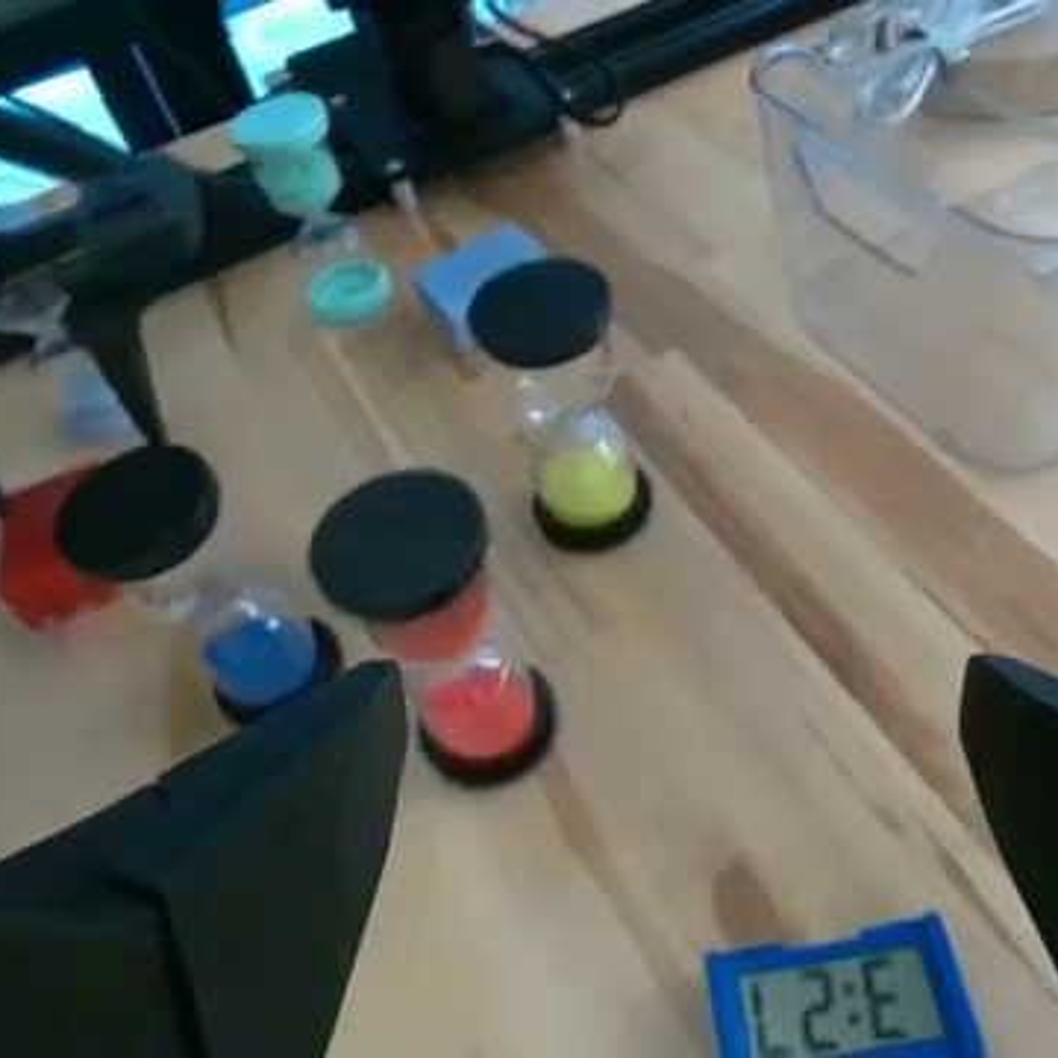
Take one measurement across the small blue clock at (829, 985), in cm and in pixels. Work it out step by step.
Actual size ≈ 6.3 cm
Endpoints: (706, 985), (965, 985)
Size in pixels = 965 - 706 = 259 px
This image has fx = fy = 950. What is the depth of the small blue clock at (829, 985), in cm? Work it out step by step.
Depth = focal length * actual size / size in pixels = 950 * 6.3 / 259 = 23.1 cm
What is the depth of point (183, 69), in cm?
78.5
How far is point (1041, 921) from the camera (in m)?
0.092
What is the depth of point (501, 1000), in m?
0.260
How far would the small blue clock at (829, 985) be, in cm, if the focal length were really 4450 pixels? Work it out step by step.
Depth = focal length * actual size / size in pixels = 4450 * 6.3 / 259 = 108.2 cm
